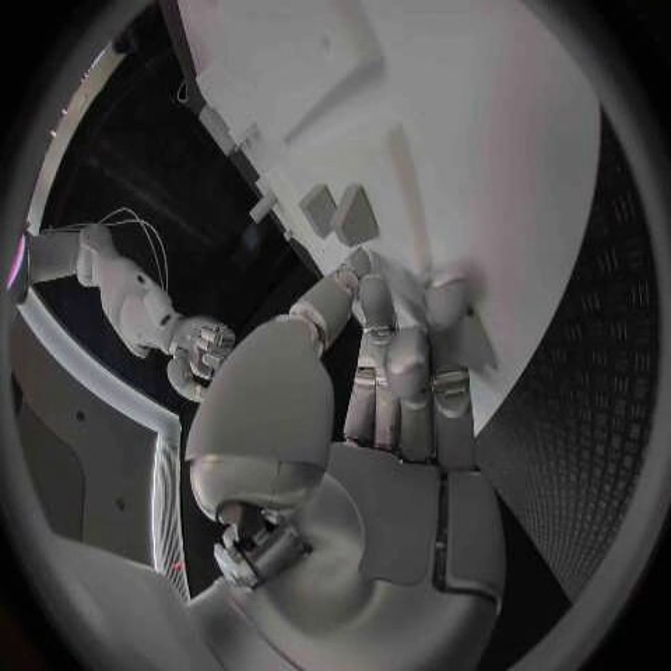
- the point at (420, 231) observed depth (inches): 2.6
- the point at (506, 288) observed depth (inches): 1.9
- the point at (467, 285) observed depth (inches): 2.6
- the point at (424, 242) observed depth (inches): 2.7
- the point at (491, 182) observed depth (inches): 1.3
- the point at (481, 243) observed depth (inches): 1.9
